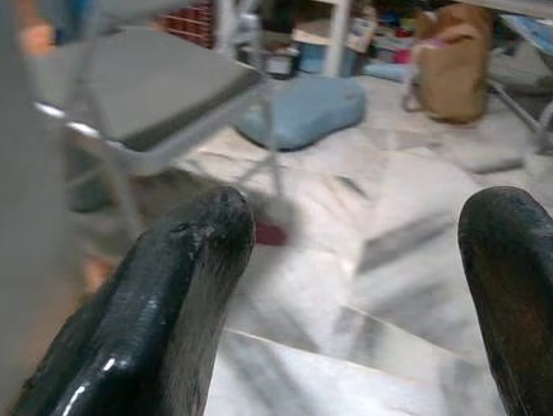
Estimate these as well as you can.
**45 centimetres: is pixel x=114, y=0 farther than that from the camera? Write 1 for yes and 0 for no.**
1

**Of pixel x=488, y=347 and pixel x=418, y=408, which sits deeper in the scene?**
Pixel x=418, y=408

**Guess how far pixel x=365, y=378 is from the lens. Give it in centimetres.**
94.5 centimetres

**Camera distance of pixel x=240, y=355 in centimetres?**
96.9 centimetres

**Does the camera see pixel x=390, y=393 from a shorter distance than pixel x=198, y=391? Write 1 for yes and 0 for no.**
0

**Estimate the real-world distance between pixel x=240, y=355 and pixel x=488, y=347. Give it in centimetres.**
91.6 centimetres

**Between pixel x=390, y=393 and pixel x=114, y=0, how far is it in centimetres?**
77.0 centimetres

